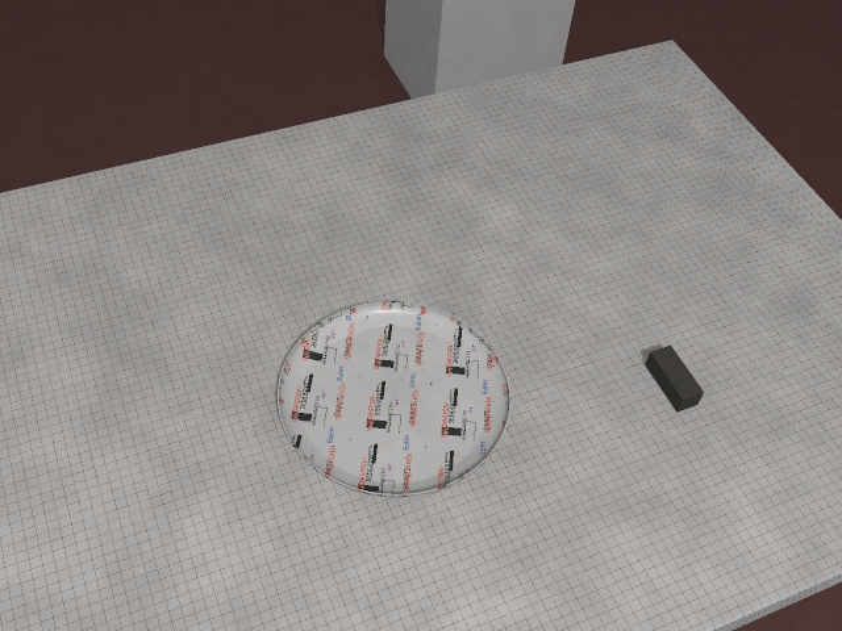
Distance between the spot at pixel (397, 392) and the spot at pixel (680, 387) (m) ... 0.23
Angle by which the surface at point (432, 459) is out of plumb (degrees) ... 90
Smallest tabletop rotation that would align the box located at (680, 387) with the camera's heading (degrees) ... 27
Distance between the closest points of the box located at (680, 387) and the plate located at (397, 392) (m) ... 0.13
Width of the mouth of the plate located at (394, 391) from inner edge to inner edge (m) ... 0.19
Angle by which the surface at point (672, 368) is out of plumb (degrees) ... 89
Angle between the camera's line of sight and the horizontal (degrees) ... 51
